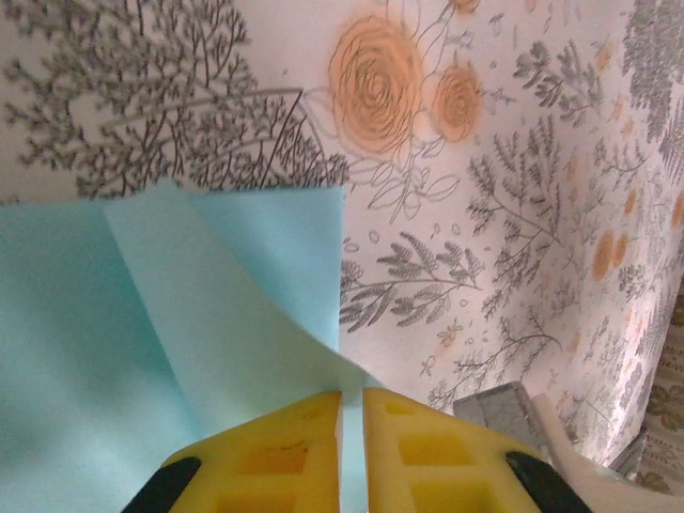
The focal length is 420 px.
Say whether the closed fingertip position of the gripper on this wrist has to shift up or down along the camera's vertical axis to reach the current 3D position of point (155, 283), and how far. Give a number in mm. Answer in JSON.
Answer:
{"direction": "up", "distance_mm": 28}

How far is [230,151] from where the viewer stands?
10.1cm

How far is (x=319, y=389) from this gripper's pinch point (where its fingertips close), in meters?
0.009

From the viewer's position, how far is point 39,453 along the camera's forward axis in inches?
3.36

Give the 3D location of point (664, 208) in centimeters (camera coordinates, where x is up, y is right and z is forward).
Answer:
(4.7, 31.2, 40.4)

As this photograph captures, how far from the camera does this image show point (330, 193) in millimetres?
124

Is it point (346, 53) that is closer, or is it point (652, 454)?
point (346, 53)

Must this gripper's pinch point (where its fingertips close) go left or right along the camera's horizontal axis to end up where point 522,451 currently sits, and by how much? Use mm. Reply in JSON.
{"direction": "right", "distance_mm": 25}

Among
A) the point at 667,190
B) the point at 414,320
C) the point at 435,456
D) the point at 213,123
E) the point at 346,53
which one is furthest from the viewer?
the point at 667,190

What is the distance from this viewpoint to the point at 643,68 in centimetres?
28.1

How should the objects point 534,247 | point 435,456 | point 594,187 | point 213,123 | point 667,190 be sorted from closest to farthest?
point 435,456 < point 213,123 < point 534,247 < point 594,187 < point 667,190

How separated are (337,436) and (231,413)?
0.150 ft

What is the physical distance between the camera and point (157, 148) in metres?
0.090

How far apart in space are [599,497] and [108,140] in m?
0.130

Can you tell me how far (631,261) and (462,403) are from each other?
1.052 feet

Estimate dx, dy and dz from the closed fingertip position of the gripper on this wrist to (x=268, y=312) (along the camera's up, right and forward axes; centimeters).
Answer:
(2.1, -2.0, 0.3)

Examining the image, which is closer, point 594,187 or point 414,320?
point 414,320

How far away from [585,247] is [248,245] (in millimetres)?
252

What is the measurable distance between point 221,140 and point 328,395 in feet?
0.208

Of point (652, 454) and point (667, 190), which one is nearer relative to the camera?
point (667, 190)

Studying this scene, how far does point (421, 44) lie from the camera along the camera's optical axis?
0.136 meters

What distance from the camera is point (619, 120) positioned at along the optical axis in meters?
0.270

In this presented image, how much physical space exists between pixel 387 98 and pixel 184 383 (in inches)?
3.98

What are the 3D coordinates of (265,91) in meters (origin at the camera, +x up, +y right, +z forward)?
(0.041, -0.020, 0.103)

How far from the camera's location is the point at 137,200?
0.088 m

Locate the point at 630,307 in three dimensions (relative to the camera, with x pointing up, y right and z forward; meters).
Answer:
(-0.048, 0.273, 0.396)

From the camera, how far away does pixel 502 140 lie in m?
0.181
